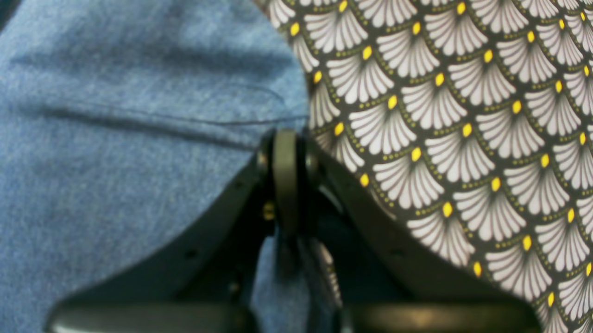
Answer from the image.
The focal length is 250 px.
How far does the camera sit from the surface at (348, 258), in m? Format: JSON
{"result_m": 0.075}
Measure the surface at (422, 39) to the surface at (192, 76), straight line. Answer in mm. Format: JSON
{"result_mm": 116}
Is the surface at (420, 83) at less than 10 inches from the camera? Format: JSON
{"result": true}
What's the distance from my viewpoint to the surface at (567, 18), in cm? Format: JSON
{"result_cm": 12.9}
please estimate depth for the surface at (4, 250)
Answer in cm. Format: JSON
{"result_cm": 11.7}
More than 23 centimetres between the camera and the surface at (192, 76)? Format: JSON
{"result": false}
